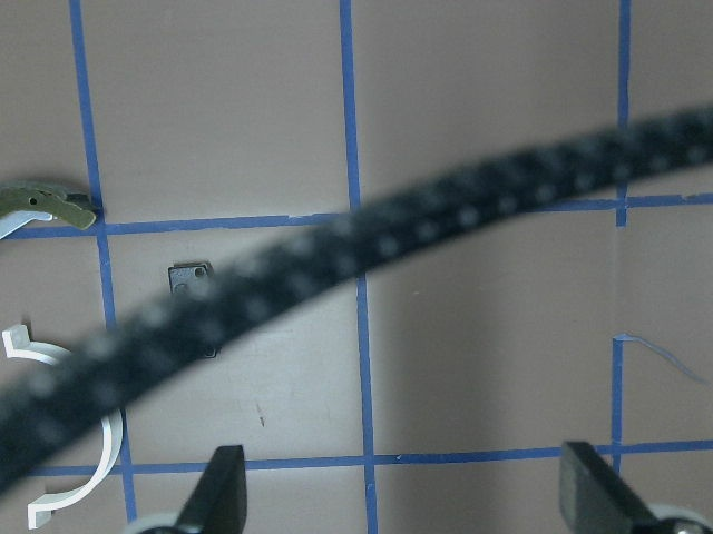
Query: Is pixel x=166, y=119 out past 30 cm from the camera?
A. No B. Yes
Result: B.
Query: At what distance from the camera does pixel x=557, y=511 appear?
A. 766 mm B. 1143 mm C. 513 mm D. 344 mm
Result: C.
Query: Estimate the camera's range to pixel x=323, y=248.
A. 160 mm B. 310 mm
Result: A.
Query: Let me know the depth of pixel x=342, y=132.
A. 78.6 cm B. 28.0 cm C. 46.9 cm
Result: C.
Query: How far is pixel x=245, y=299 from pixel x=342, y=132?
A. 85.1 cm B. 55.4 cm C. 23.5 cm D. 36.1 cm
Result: D.
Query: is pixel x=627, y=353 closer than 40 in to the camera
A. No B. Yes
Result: B.
